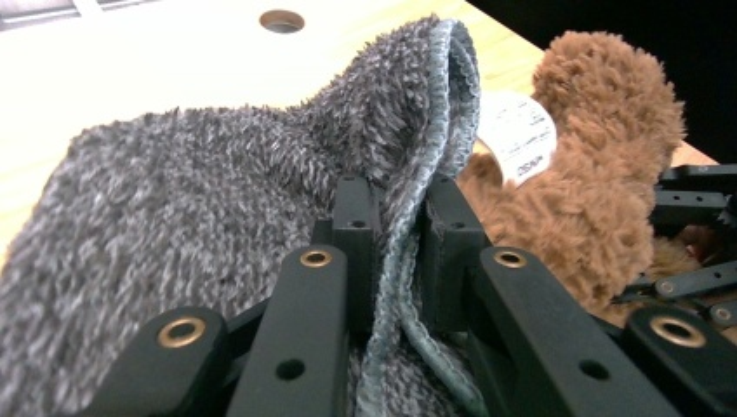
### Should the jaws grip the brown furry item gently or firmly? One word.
Gently

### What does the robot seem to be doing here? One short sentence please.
The gripper is pinching the edge of a fuzzy grey cloth, probably to move or fold it.

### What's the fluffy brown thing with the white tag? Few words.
A plush toy

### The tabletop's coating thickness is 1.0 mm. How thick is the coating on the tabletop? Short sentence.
The tabletop's coating is 1.0 mm thick.

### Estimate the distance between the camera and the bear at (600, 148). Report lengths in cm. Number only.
18.0

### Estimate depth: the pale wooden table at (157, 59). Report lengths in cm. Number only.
34.0

